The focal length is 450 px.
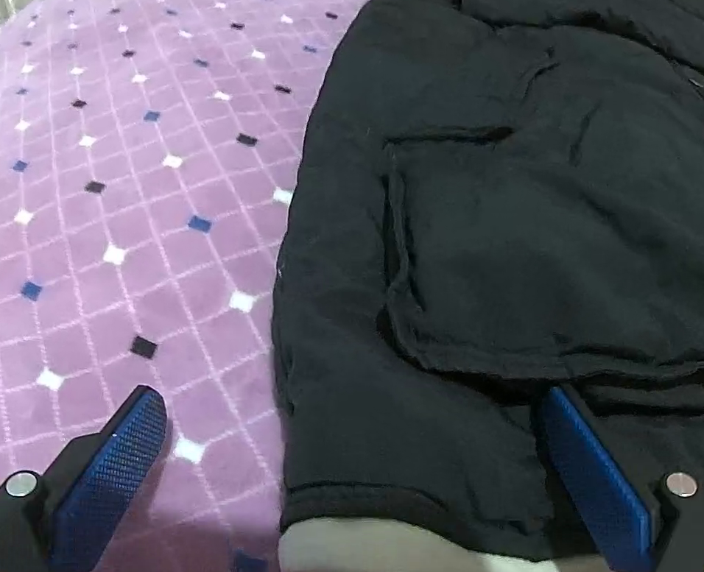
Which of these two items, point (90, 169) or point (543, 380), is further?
point (90, 169)

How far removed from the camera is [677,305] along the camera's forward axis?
106mm

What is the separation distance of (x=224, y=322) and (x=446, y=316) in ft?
0.23

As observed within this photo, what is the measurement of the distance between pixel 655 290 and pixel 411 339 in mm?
73

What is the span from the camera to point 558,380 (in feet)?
0.34

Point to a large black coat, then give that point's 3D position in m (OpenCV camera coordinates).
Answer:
(571, 205), at (0.065, -0.023, 0.122)

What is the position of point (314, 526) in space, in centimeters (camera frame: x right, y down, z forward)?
(-0.8, 5.0, 8.6)

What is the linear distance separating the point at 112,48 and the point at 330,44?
0.14 meters

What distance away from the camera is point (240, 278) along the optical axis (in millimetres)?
150

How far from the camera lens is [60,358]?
0.12 m

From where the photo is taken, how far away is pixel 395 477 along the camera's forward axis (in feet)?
0.30

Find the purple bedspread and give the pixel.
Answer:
[54, 234]

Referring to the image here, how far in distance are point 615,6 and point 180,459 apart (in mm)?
408

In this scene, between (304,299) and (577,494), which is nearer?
(577,494)

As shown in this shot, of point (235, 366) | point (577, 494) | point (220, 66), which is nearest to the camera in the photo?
point (577, 494)

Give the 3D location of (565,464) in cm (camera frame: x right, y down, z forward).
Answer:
(4.9, 4.2, 9.2)

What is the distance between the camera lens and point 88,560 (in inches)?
2.57

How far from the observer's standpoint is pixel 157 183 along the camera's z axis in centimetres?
16.9

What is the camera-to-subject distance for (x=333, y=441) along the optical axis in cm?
9.5
